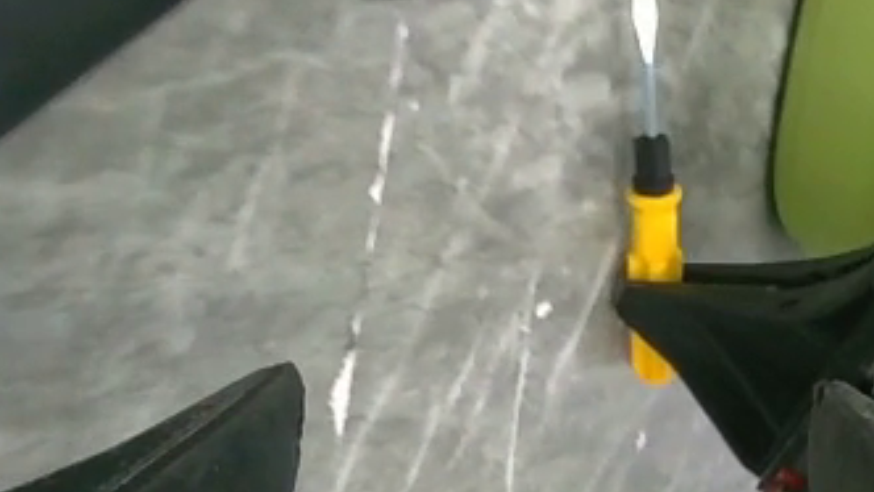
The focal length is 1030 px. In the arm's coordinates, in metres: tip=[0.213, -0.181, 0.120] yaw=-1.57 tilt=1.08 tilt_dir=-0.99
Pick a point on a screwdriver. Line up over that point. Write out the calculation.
Screwdriver: at (654, 253)
Where the gripper would land: (99, 247)
Error right in the picture ≈ 0.189 m
Error up in the picture ≈ -0.056 m
Picture right, in the arm's axes = (cos(yaw), sin(yaw)) = (cos(-1.57), sin(-1.57)) = (0.001, -1.000)
Picture up, in the arm's axes = (-sin(yaw), cos(yaw)) = (1.000, 0.001)
Move = error right × picture right + error up × picture up = 0.189 × (0.001, -1.000) + (-0.056) × (1.000, 0.001) = (-0.056, -0.189) m
New position = tip + move = (0.213, -0.181) + (-0.056, -0.189) = (0.157, -0.370) m
Length of the move = √((-0.056)² + (-0.189)²) = 0.197 m
Lined up already (within 0.02 m)? 0.197 ≥ 0.02, so no
